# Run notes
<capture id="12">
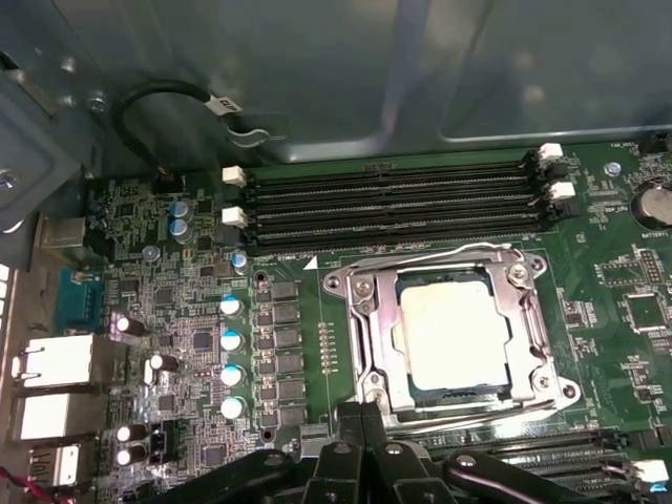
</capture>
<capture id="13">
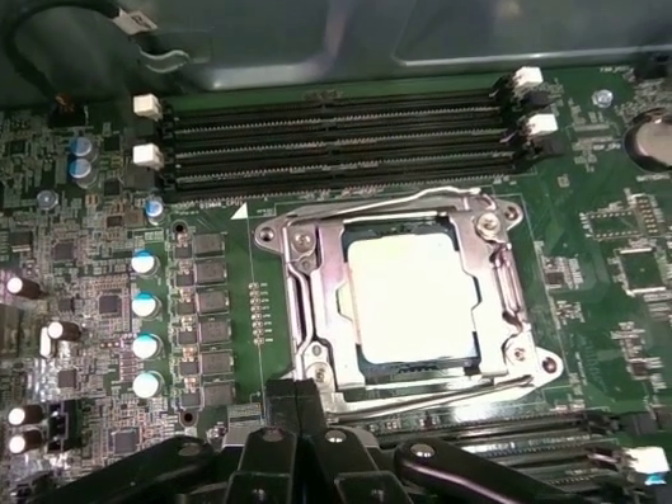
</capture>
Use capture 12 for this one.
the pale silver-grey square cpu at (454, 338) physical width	0.045 metres
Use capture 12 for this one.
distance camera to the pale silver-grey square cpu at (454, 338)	0.172 metres
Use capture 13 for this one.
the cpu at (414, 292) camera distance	0.175 metres
